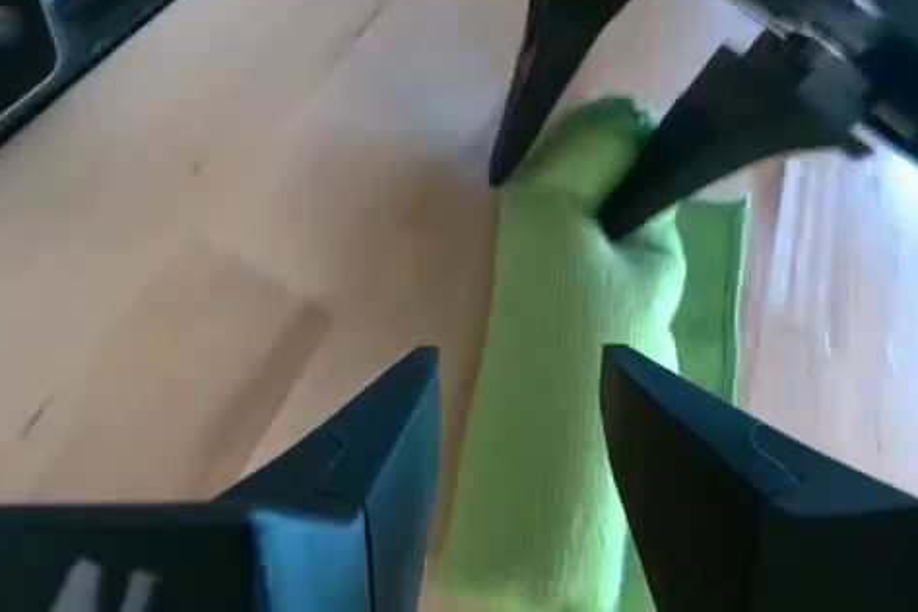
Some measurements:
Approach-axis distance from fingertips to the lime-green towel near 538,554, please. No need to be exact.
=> Roughly 2cm.
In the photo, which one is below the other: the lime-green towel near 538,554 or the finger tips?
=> The lime-green towel near 538,554.
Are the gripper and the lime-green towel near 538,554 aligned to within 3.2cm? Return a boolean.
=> False
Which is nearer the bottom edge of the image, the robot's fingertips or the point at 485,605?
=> The point at 485,605.
